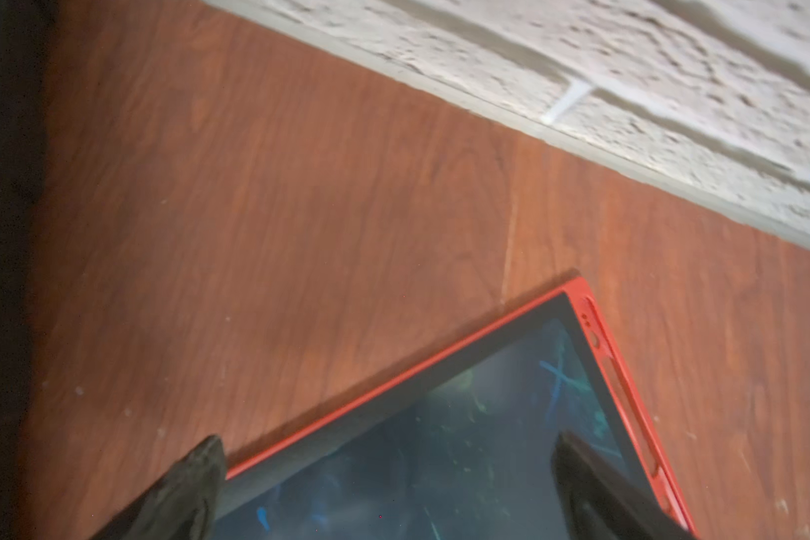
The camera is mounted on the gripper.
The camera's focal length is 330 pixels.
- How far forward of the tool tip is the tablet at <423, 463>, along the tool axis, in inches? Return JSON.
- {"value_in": 1}
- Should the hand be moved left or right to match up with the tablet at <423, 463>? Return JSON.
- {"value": "right"}
